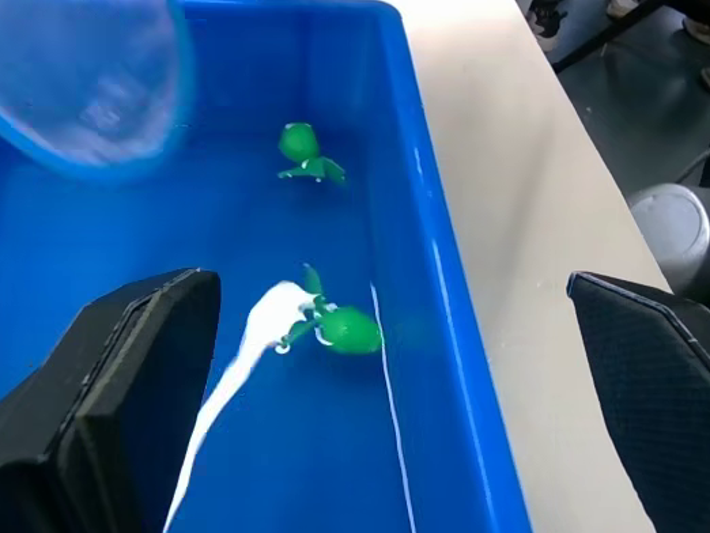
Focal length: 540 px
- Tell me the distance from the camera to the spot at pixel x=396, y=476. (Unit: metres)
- about 0.174 m
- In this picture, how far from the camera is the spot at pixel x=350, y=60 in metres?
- about 0.224 m
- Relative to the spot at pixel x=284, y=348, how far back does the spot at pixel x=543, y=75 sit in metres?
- about 0.168 m
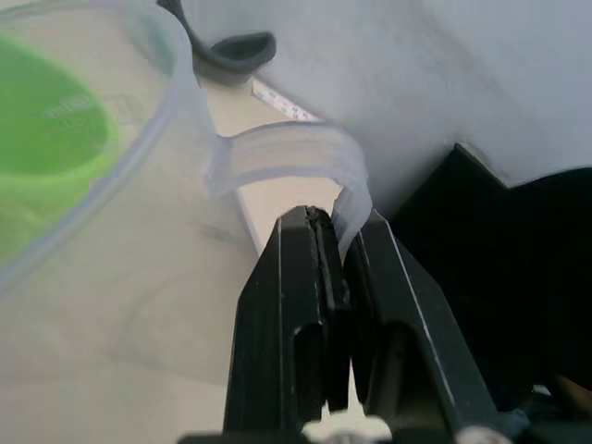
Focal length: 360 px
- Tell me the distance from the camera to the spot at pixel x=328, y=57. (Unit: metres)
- about 0.641 m
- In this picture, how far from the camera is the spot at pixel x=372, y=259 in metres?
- about 0.065 m
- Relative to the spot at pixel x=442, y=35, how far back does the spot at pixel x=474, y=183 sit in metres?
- about 0.161 m
